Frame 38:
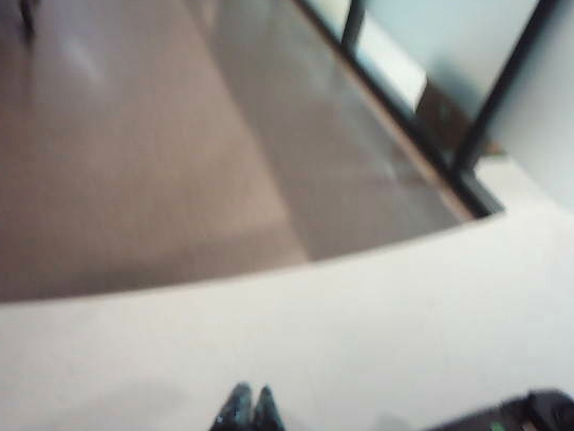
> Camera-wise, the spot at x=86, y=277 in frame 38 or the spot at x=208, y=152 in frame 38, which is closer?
the spot at x=86, y=277 in frame 38
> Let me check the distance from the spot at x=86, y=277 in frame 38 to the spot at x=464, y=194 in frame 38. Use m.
~1.36 meters
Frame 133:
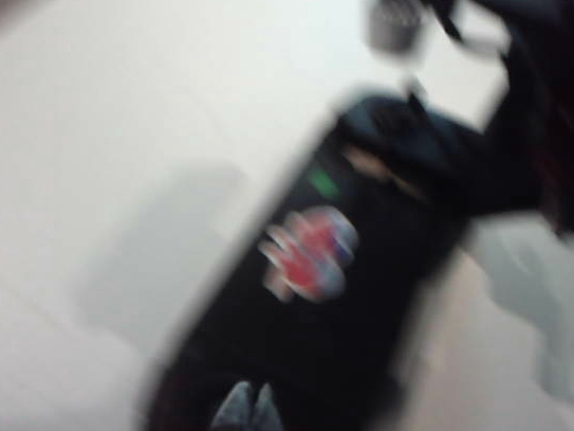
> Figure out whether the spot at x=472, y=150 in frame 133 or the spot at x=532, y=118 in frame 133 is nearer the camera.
the spot at x=532, y=118 in frame 133
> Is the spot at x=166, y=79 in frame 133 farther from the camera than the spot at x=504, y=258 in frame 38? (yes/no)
no
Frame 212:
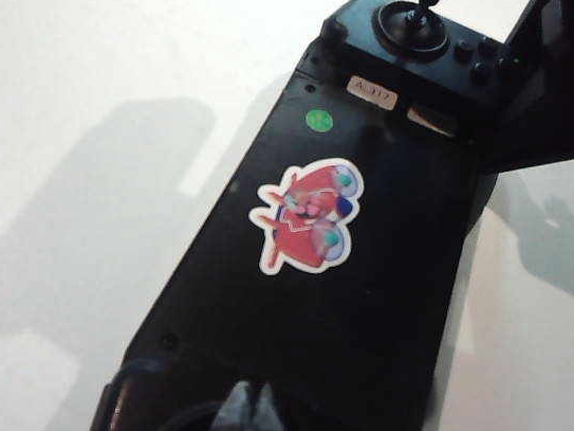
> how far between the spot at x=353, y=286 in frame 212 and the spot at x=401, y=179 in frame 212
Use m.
~0.05 meters
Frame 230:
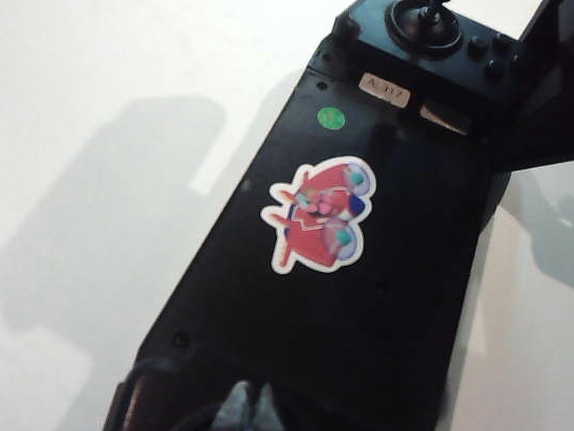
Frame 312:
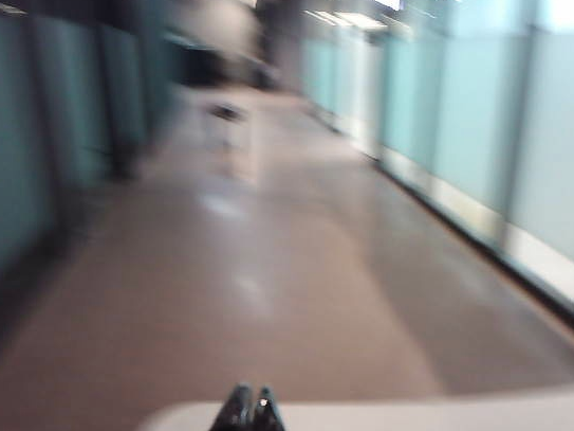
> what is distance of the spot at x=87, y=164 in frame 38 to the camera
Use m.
~1.62 meters
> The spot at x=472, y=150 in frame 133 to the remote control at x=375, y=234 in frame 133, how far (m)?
~0.07 meters
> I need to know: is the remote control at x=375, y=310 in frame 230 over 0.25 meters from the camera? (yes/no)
no
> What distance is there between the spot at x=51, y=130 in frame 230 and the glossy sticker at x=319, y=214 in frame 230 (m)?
~0.10 meters
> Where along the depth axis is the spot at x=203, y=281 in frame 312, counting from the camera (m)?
~2.37 meters
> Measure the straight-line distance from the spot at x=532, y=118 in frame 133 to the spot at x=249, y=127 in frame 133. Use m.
~0.15 meters
